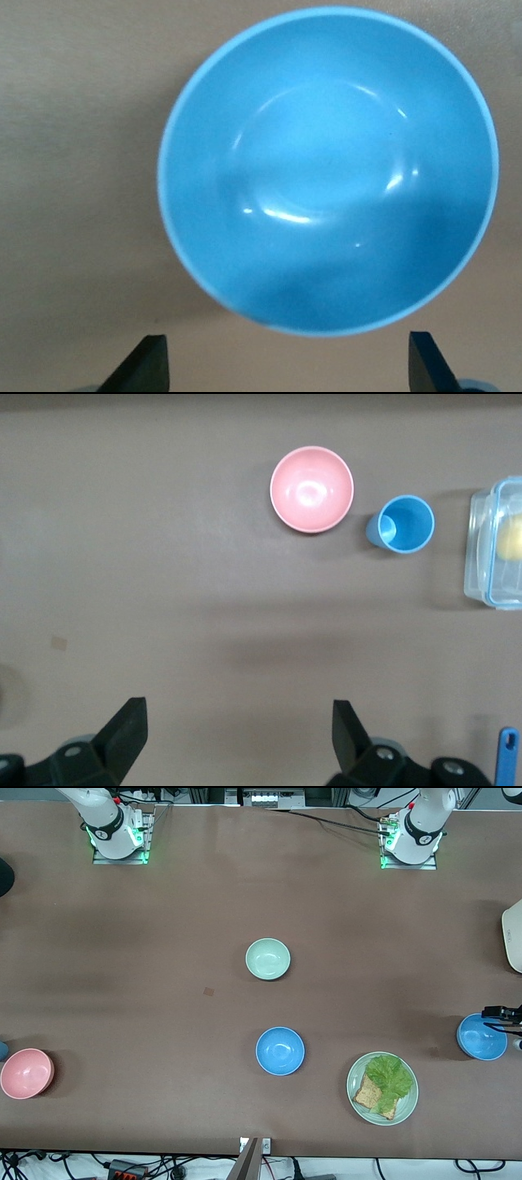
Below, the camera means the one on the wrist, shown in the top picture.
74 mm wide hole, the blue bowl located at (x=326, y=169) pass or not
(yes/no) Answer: No.
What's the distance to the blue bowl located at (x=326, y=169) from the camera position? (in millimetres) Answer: 203 mm.
